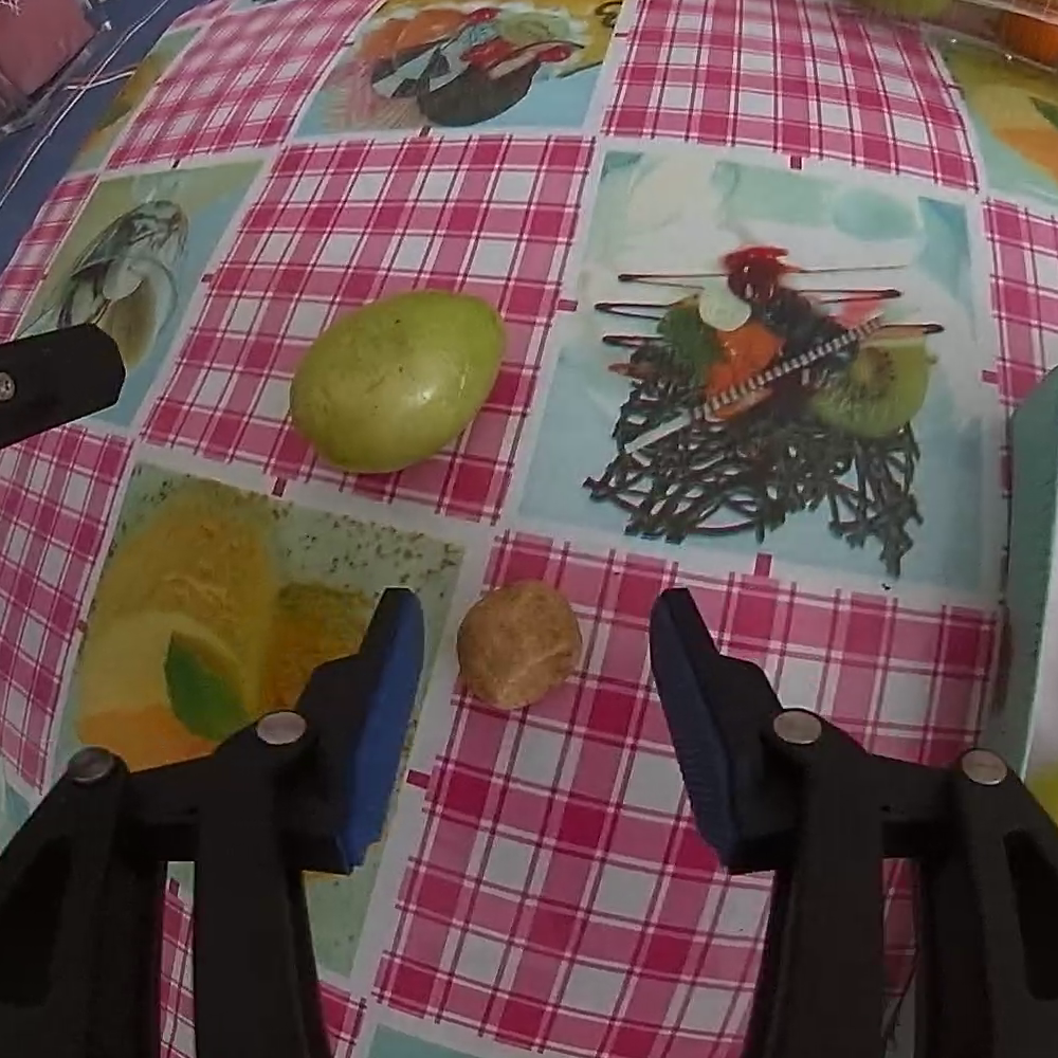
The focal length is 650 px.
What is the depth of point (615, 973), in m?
0.105
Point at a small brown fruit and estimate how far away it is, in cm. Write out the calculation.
Position in the image: (517, 642)
Endpoints: (459, 674), (576, 615)
Apparent size = sqrt((576 - 459)^2 + (674 - 615)^2) = 131 px
Physical size ≈ 2.6 cm
Distance from the camera = focal length * physical size / apparent size = 650 * 2.6 / 131 = 12.9 cm
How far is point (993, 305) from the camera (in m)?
0.146
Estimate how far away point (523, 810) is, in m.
0.124
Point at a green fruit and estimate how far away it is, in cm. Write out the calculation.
Position in the image: (396, 382)
Endpoints: (312, 446), (491, 304)
Apparent size = sqrt((491 - 312)^2 + (446 - 304)^2) = 228 px
Physical size ≈ 5.1 cm
Distance from the camera = focal length * physical size / apparent size = 650 * 5.1 / 228 = 14.5 cm
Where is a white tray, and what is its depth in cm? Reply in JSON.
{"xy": [1037, 476], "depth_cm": 11.0}
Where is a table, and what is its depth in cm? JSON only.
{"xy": [786, 60], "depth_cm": 19.0}
